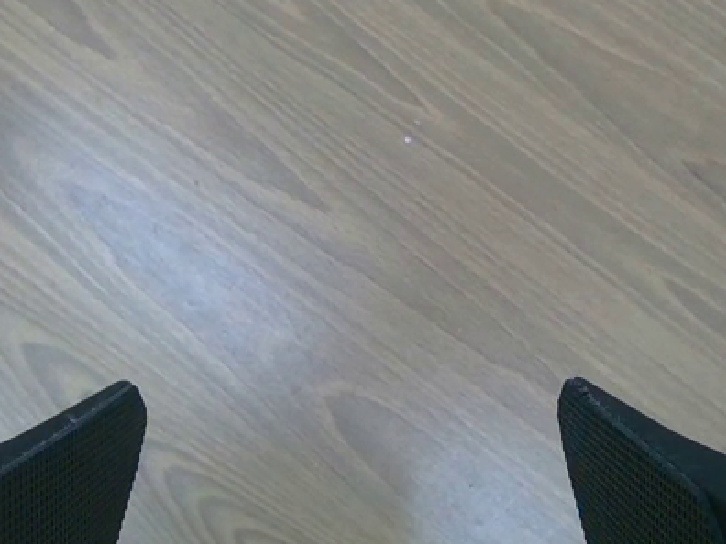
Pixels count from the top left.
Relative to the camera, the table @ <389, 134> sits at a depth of 35.5 cm.
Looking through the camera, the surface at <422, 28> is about 37.4 cm away.
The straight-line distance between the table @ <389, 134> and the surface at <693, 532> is 28.9 cm.
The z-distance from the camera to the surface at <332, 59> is 36.7 cm.
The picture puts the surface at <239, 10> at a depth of 37.4 cm.
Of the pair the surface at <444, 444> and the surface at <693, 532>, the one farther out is the surface at <444, 444>.
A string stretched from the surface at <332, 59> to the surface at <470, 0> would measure 8.0 cm.
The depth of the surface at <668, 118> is 36.2 cm.
